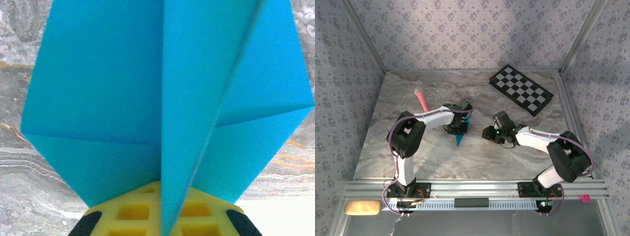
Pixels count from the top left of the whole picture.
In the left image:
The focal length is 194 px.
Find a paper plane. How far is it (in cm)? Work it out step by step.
Position in the image: (98, 89)
Edge pixels: (21, 118), (304, 118)
Span in the image = 304 − 21 = 283 px
True span ≈ 9.0 cm
Depth = focal length × true span ÷ span in the image = 194 × 9.0 ÷ 283 = 6.2 cm
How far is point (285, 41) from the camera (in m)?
0.061
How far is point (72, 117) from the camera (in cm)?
6.2
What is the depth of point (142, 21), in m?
0.059
